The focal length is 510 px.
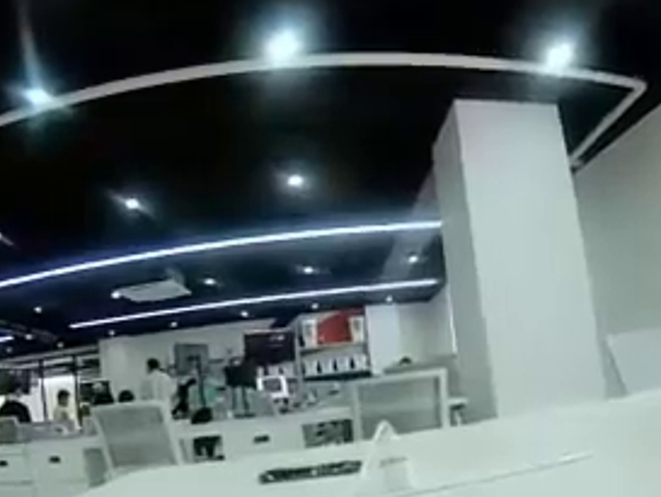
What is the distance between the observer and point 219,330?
18.351 ft

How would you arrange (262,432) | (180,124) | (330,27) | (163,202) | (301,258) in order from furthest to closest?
(301,258)
(163,202)
(180,124)
(330,27)
(262,432)

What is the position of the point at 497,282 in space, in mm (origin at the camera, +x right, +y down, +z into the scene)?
(882, 175, 2613)

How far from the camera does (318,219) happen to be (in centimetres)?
489.0

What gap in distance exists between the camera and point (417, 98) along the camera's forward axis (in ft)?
10.73

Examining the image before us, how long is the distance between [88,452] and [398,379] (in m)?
1.58

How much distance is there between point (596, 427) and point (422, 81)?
2.82 metres

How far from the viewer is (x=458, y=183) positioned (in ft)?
9.46

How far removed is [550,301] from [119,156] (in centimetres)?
333.2

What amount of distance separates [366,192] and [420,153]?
2.389 feet

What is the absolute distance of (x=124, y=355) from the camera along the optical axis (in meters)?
5.51

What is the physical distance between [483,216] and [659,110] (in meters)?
1.42

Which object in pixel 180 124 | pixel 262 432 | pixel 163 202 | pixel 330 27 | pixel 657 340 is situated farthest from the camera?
pixel 163 202

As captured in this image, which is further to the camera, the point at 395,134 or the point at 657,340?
the point at 395,134

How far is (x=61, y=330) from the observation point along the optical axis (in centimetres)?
570.9

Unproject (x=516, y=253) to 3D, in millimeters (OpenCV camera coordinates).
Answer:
(1004, 16, 2658)

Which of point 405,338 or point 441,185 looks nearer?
point 441,185

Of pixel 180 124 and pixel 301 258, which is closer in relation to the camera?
pixel 180 124

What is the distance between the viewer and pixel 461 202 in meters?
2.86

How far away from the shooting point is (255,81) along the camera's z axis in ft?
10.37

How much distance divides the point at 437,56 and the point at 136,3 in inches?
67.92

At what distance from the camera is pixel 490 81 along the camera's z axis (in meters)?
3.02

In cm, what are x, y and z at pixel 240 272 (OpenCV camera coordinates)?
(-98.1, 23.3, 553.9)
